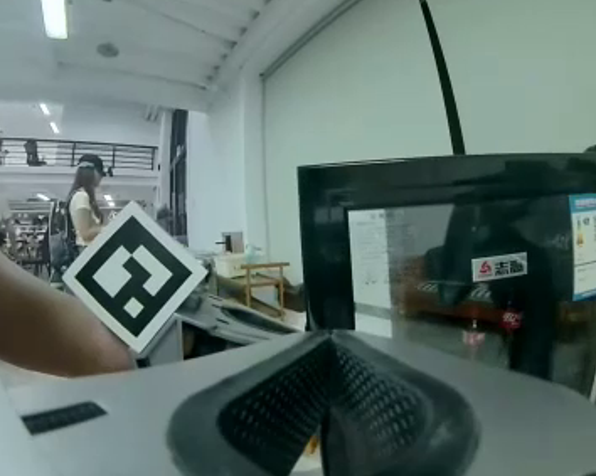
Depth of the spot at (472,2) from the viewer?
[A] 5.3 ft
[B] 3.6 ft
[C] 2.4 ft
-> [C] 2.4 ft
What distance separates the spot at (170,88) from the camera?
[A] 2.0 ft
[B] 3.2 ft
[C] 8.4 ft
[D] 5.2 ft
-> [C] 8.4 ft
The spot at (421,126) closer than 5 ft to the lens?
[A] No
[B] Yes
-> [B] Yes
